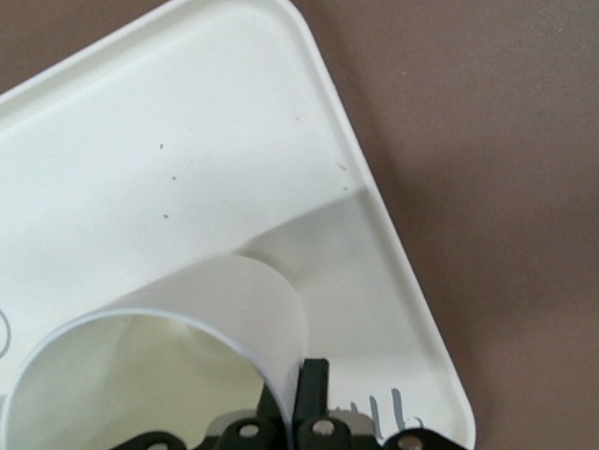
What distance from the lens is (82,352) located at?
0.16m

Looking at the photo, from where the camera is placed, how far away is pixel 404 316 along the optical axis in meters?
0.21

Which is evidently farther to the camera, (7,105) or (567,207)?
(7,105)

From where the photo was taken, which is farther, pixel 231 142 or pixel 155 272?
pixel 155 272

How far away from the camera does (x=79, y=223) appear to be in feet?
0.79

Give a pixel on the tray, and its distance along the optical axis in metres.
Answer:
(167, 167), 0.226 metres

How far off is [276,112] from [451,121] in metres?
0.07

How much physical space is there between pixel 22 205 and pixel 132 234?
5.5 cm

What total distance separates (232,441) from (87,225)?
15.4 cm

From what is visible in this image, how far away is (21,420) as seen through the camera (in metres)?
0.14

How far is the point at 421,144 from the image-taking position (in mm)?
200

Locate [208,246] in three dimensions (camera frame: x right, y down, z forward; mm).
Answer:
(-39, 9, 229)

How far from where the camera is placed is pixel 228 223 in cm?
22.4

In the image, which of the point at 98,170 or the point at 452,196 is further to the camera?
the point at 98,170

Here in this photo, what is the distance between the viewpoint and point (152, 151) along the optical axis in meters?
0.23

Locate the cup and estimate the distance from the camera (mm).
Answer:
[125,392], 182 mm

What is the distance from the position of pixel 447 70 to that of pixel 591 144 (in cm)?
6.0

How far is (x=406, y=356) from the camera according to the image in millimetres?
217

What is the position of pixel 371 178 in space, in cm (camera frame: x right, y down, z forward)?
(2.8, -1.8, 20.2)
